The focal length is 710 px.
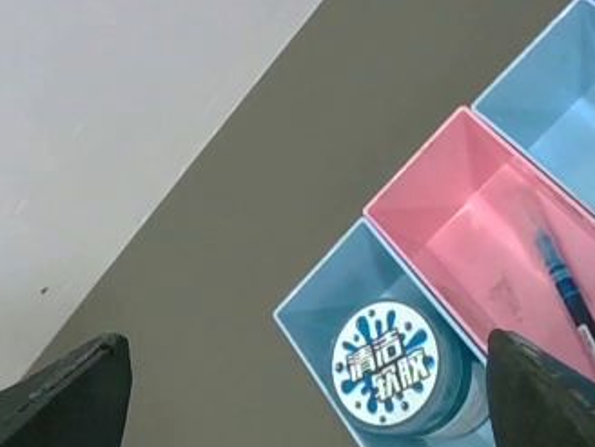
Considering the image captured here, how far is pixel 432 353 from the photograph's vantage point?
1.040ft

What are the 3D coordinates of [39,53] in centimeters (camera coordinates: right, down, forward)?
(-16.1, -10.6, 44.7)

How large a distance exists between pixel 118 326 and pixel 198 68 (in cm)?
20.8

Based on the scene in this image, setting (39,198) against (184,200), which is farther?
(184,200)

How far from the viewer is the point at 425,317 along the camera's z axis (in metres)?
0.32

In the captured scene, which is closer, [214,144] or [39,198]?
[39,198]

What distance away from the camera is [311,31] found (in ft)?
1.75

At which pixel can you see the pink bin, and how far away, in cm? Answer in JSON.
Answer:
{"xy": [436, 195], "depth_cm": 39.2}

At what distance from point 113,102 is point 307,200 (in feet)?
0.49

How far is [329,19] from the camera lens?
0.53m

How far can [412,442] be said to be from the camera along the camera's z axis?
367 mm

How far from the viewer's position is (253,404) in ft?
1.50

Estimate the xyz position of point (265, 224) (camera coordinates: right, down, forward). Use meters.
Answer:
(-0.022, 0.001, 0.500)

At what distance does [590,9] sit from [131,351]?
1.268 ft

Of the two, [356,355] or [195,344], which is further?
[195,344]

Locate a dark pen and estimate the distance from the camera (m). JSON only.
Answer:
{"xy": [568, 297], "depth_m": 0.354}

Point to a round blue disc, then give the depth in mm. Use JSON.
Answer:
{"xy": [385, 364], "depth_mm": 330}

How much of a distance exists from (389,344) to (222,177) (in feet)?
0.81

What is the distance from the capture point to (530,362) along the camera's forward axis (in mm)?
120

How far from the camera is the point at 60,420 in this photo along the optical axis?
10.9 centimetres
